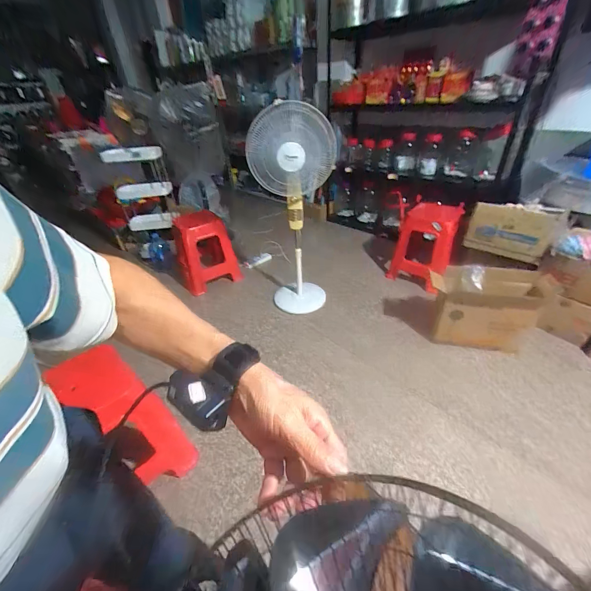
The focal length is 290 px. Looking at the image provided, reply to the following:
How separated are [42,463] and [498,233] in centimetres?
189.4

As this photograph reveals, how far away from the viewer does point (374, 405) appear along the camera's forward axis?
51.52 inches

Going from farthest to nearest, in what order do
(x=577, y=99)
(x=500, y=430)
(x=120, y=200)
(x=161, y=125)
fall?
(x=120, y=200), (x=161, y=125), (x=577, y=99), (x=500, y=430)

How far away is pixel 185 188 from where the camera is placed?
2424 millimetres

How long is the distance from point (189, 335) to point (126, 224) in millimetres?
2379

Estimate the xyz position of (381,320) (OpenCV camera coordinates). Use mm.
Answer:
(524, 152, 1762)

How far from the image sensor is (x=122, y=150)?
6.280 feet

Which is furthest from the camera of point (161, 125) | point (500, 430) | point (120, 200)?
point (120, 200)

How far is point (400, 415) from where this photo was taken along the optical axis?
4.164ft

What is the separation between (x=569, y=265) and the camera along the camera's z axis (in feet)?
4.337

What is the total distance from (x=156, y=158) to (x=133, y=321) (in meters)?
2.165

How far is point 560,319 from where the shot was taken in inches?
56.67

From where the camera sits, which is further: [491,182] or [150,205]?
[150,205]

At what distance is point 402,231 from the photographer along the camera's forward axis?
1921mm

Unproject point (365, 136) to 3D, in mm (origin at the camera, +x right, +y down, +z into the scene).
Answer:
(590, -1348, 2447)

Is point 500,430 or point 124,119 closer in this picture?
point 500,430

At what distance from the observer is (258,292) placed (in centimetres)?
209.0

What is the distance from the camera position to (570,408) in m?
1.190

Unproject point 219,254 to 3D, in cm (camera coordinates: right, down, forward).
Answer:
(-53.4, -28.9, 203.2)

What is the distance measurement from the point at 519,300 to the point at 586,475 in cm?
67.4

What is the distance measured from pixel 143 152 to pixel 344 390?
2004mm

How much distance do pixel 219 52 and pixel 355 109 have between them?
3.646ft

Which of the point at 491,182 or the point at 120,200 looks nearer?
the point at 491,182
